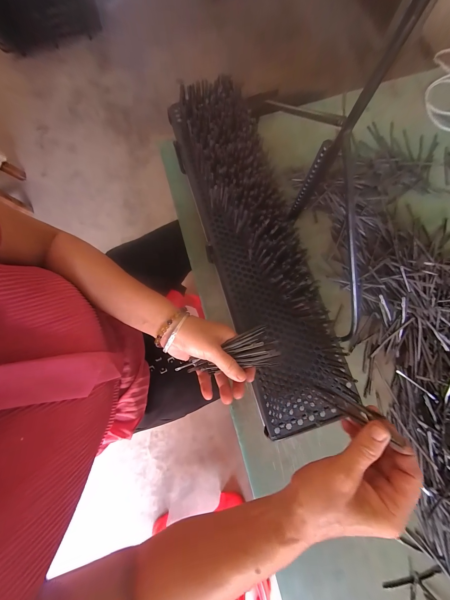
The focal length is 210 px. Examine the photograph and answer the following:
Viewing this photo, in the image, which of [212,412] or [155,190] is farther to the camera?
[155,190]

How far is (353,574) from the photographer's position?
0.341 meters

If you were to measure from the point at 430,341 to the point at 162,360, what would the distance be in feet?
1.609

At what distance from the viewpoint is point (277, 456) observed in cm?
36.7

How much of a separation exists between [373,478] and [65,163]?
174.0 cm

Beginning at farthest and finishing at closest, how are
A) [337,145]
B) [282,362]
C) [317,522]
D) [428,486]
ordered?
[428,486] > [282,362] > [337,145] > [317,522]

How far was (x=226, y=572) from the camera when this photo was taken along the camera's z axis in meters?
0.201

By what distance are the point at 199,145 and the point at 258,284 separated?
0.247 meters

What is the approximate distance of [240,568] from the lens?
19.9 cm

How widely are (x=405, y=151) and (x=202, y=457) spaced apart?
1189 mm

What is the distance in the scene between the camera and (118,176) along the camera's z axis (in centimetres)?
121.7

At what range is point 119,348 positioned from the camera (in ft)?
1.206

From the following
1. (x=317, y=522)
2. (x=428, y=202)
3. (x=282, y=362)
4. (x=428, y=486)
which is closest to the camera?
(x=317, y=522)

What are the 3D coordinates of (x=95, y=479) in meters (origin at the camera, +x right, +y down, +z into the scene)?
(-0.544, 0.755, 0.895)

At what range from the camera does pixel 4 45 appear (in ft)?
4.555

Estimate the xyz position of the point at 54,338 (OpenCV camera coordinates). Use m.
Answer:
(-0.178, 0.040, 0.222)

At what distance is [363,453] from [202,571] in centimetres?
19.6

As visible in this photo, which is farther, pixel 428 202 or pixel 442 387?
pixel 428 202

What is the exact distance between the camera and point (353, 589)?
33.6cm

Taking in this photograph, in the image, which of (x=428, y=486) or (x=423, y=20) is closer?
(x=428, y=486)

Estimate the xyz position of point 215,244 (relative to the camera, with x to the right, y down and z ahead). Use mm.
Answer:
(-16, -89, 343)

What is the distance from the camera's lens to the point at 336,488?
0.605 feet

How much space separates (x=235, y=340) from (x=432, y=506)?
16.52 inches
